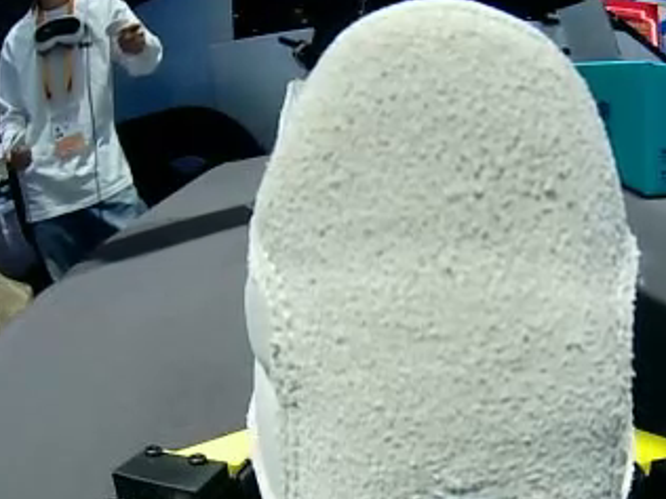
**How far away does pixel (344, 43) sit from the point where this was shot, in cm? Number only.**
7.1

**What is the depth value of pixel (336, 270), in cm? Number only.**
6.8

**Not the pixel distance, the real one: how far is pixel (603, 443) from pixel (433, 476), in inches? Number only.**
1.1

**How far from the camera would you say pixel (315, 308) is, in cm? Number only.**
6.9

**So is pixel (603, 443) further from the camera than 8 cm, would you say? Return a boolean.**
false

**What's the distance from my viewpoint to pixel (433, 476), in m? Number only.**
0.059

